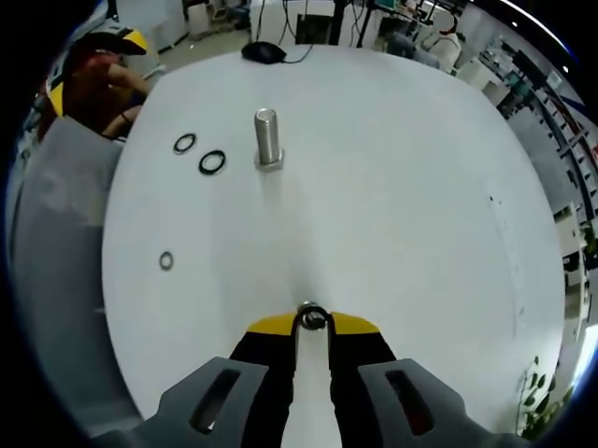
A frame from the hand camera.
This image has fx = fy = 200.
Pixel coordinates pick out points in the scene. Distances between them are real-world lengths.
point-to-point distance point (326, 225)–point (200, 94): 30.7 centimeters
point (159, 335) distance to camera: 13.5 centimeters
depth to point (415, 276): 17.5 centimeters
point (200, 94) distance from viewpoint: 24.5 centimeters
